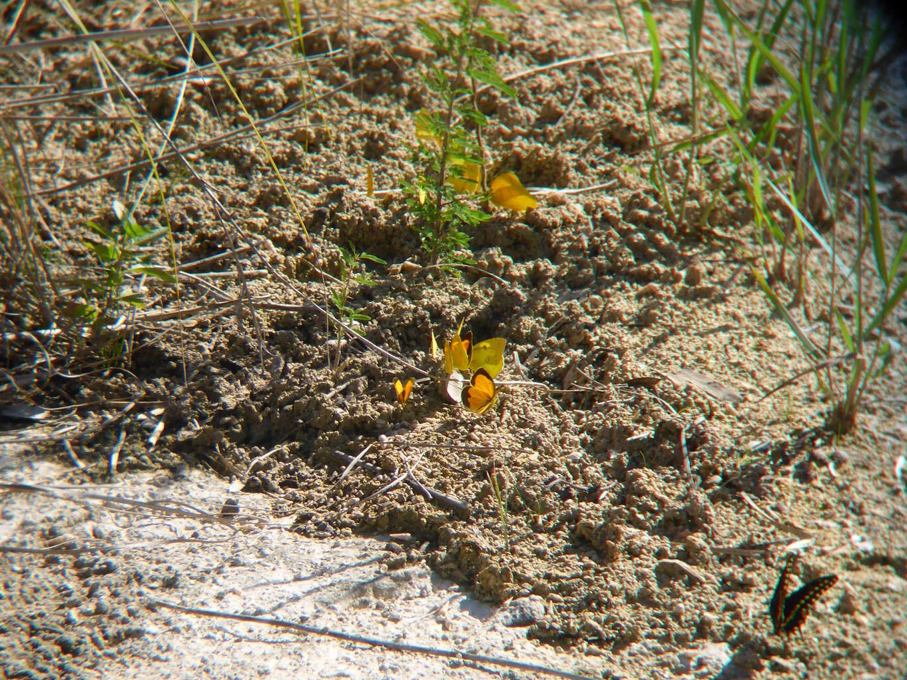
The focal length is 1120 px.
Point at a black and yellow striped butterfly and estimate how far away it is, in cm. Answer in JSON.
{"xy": [795, 600], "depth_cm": 67.4}
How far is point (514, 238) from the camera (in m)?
0.919
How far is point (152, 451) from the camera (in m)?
0.826
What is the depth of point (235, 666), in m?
0.685
